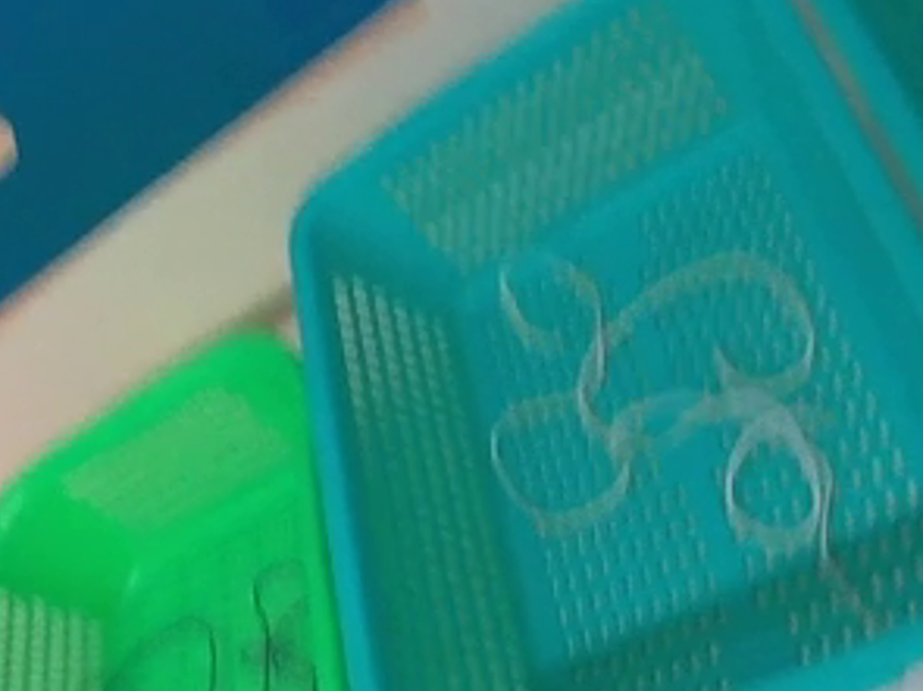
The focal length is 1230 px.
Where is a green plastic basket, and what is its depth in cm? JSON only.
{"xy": [148, 689], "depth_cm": 71.2}
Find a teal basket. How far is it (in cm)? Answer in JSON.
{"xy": [677, 461], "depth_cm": 55.9}
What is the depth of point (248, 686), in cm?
66.6
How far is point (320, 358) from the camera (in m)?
0.58
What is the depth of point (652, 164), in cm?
62.3
